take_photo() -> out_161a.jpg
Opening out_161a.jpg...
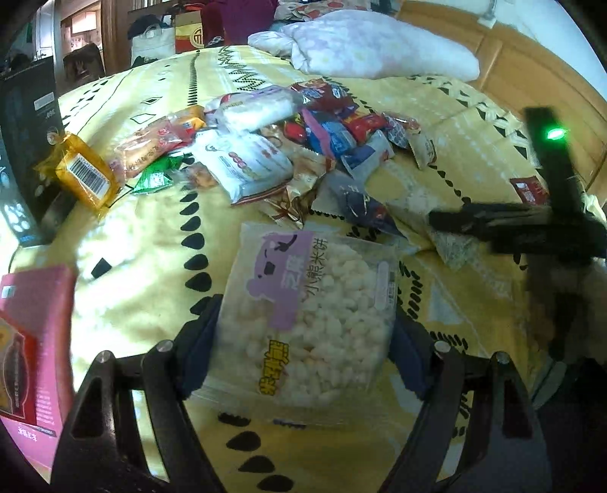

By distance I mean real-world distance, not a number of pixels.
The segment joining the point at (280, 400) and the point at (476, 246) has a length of two hundred thirty-nine millimetres.
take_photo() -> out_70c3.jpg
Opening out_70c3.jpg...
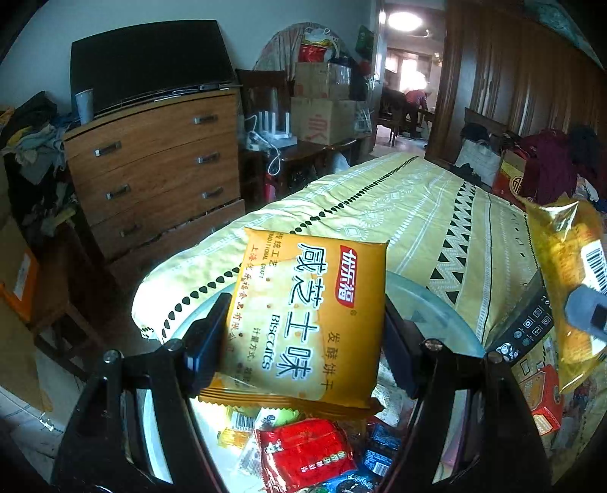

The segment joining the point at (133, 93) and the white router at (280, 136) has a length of eight hundred sixty-nine millimetres.
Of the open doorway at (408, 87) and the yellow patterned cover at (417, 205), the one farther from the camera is the open doorway.
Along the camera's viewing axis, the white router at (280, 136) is one thousand two hundred seventy-eight millimetres out.
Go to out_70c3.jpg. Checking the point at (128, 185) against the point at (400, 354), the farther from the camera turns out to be the point at (128, 185).
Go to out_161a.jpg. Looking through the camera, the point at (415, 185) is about two hundred forty-eight millimetres away.
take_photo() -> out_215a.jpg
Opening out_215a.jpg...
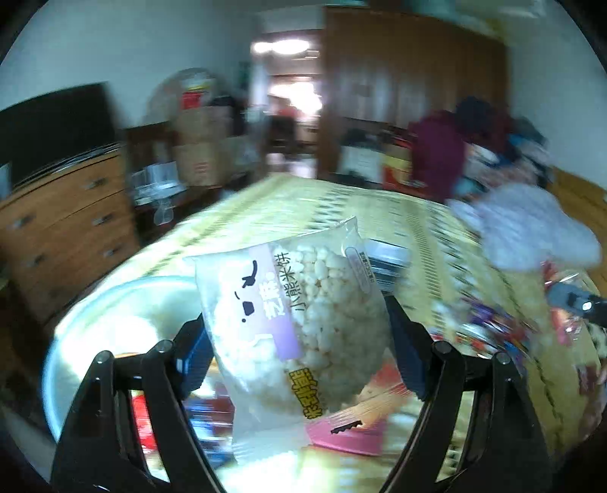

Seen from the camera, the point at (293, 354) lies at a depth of seventy-nine millimetres.
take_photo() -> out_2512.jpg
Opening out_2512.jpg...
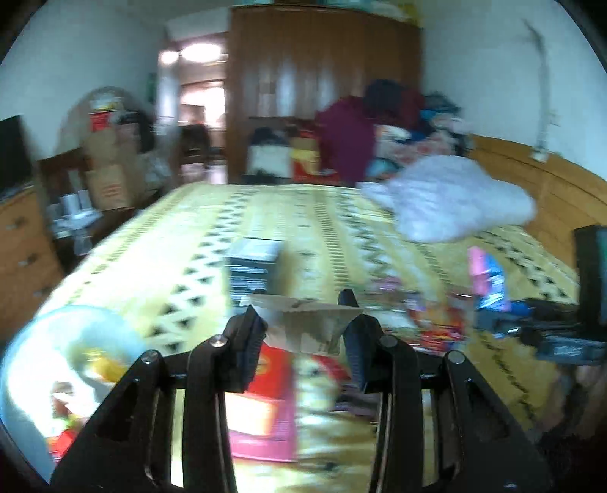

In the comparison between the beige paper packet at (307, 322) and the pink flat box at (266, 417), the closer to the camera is the beige paper packet.
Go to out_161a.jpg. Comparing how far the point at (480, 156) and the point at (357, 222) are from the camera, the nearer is the point at (357, 222).
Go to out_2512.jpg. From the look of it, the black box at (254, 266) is three hundred twenty-nine millimetres from the camera.
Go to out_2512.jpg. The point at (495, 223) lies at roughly seven hundred eleven millimetres from the camera.
